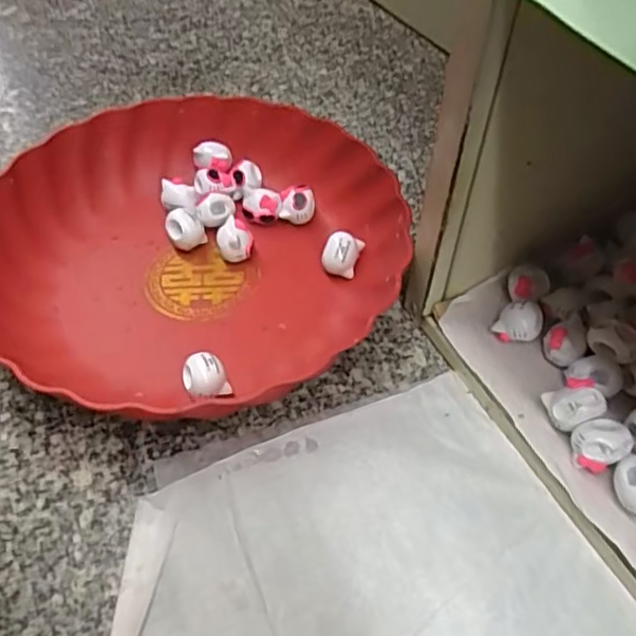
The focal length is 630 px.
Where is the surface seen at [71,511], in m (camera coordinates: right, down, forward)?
(-0.116, 0.091, 0.296)

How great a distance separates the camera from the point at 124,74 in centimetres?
54.9

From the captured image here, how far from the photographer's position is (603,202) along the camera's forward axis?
33.5 centimetres

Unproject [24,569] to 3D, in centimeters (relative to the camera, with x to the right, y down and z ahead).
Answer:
(-13.0, 11.1, 28.0)

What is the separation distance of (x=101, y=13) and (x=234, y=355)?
0.458 meters

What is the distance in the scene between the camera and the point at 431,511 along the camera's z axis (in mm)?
292

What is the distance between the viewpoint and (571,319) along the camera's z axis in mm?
325

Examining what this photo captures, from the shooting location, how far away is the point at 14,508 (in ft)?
0.978

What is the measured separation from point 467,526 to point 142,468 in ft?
0.517

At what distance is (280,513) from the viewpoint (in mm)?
288

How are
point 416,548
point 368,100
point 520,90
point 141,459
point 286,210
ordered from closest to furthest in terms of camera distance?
point 520,90, point 416,548, point 141,459, point 286,210, point 368,100

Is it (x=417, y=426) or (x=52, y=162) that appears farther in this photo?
(x=52, y=162)

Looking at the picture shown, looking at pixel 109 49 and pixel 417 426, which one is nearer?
pixel 417 426

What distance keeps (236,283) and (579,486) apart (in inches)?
8.60

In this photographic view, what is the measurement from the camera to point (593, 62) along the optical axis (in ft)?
0.851

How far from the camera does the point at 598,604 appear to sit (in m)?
0.269

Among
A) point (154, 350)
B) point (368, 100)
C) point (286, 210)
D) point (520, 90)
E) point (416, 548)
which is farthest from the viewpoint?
point (368, 100)

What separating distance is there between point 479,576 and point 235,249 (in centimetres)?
22.3

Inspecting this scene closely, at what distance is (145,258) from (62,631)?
21.6 centimetres

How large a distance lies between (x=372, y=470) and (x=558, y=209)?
16.2 centimetres

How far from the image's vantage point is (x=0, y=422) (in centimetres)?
32.8

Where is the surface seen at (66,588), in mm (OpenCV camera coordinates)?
(-109, 118, 274)
